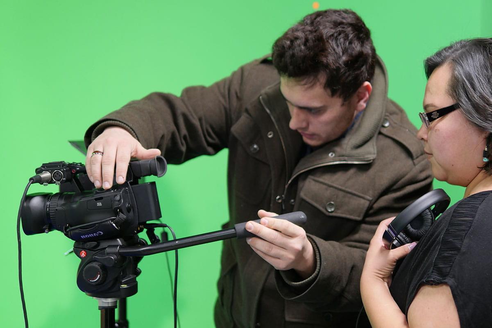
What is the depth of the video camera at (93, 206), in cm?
98.6
